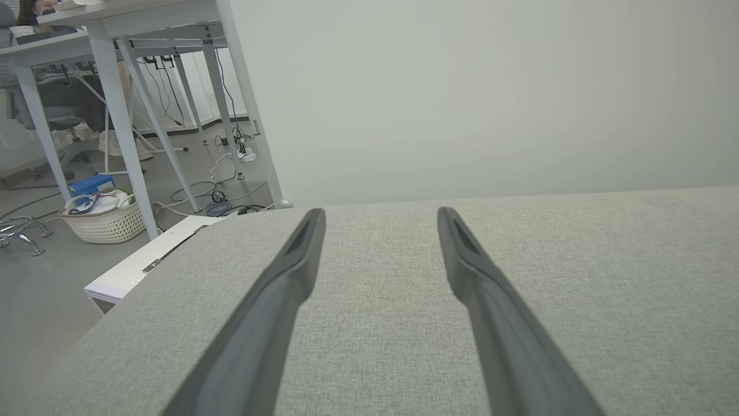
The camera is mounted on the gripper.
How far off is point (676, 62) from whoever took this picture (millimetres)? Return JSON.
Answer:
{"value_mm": 503}
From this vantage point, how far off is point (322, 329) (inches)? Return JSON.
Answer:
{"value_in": 9.7}
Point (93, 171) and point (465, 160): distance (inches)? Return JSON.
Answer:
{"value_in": 109.4}
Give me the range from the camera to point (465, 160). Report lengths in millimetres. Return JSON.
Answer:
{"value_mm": 644}
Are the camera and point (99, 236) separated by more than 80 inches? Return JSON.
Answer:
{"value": false}
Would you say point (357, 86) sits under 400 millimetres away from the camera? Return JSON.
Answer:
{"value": false}
